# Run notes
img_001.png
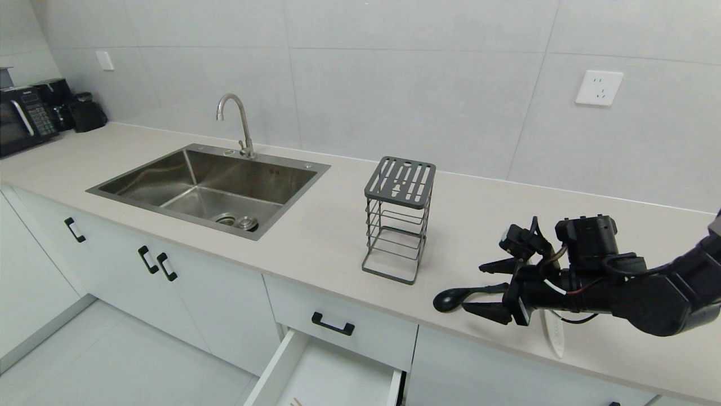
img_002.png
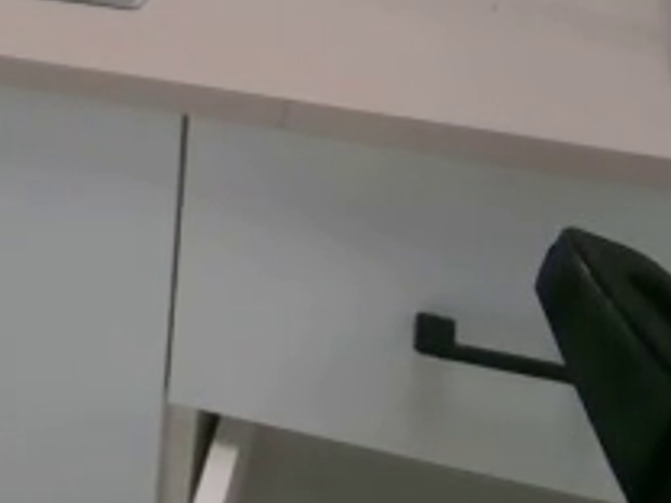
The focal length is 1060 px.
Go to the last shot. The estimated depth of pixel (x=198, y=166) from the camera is 539 millimeters.
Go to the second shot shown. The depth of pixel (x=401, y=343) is 593 millimeters.
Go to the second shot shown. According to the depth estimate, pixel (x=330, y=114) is 498 millimeters from the camera.
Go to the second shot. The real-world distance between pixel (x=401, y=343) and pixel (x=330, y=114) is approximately 151 millimeters.
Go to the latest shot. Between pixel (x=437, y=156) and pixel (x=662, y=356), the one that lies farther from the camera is pixel (x=437, y=156).
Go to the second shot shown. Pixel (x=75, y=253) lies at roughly 577 millimeters from the camera.
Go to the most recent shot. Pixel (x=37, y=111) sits 525 millimeters from the camera.
